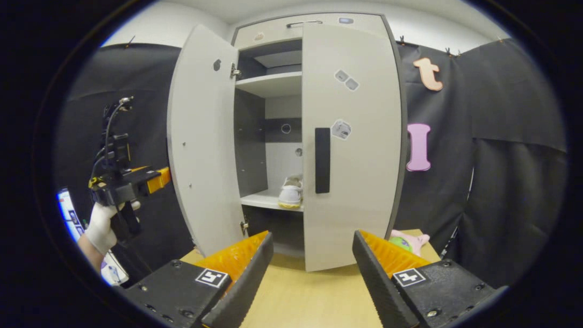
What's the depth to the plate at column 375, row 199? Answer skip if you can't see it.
skip
Camera-to-surface at column 360, row 193 range?
0.398 m
